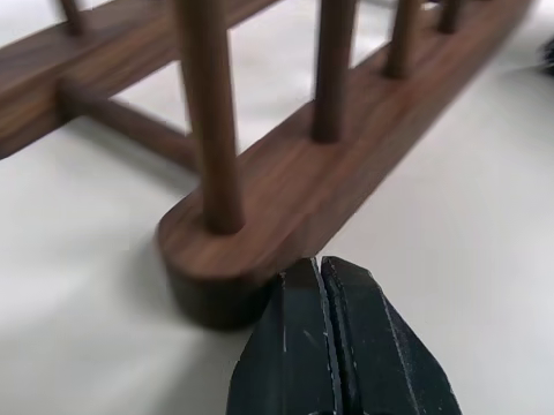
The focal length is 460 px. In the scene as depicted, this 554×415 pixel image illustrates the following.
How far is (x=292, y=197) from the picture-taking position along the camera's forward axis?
98 mm

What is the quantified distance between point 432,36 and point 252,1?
0.290 ft

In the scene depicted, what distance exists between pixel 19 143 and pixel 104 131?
25mm

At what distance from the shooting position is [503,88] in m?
0.164

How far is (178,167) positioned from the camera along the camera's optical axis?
127 mm

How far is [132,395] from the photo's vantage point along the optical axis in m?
0.083

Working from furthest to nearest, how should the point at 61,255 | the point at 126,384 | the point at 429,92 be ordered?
the point at 429,92, the point at 61,255, the point at 126,384

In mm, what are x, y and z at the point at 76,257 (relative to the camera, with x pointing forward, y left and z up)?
(105, 47, -12)

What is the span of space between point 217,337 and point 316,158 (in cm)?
4.6

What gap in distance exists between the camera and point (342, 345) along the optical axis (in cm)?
6.6

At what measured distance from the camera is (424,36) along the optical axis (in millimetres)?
149

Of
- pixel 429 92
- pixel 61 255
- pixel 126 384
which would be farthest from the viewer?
pixel 429 92

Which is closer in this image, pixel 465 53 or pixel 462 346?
pixel 462 346

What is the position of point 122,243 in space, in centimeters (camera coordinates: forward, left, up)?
(10.9, 3.7, -0.9)

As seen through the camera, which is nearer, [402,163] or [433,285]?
[433,285]

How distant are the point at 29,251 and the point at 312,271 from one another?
6.7 cm

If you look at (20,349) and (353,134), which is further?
(353,134)

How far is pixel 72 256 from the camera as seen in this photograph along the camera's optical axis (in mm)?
106

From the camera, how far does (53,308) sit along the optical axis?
9.6 centimetres

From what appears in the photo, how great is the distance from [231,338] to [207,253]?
0.019m

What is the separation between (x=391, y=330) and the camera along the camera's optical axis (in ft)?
0.226

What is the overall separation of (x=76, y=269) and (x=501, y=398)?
93 mm

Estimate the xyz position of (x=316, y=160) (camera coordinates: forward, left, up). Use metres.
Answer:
(0.107, -0.009, 0.011)
